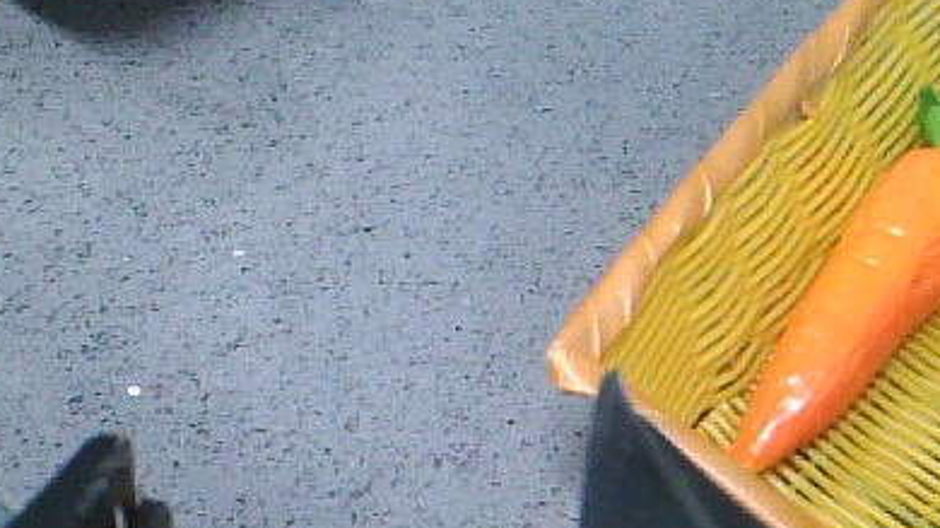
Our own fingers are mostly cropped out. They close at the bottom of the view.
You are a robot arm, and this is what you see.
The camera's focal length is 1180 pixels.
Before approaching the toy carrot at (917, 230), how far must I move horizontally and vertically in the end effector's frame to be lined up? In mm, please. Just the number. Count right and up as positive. (174, -72)
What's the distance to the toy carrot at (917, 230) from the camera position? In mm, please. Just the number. 373
